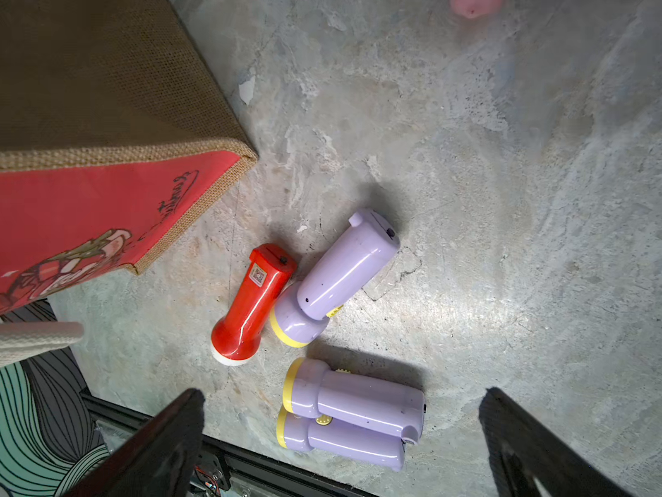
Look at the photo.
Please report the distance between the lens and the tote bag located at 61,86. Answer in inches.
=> About 5.9 inches
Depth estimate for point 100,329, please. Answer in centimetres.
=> About 46.3 centimetres
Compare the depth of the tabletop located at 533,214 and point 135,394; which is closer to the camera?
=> The tabletop located at 533,214
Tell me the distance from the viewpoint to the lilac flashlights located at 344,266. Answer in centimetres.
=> About 19.5 centimetres
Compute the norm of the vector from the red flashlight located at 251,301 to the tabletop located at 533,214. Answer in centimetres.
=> About 21.8 centimetres
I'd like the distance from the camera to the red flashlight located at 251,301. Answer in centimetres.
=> About 24.6 centimetres
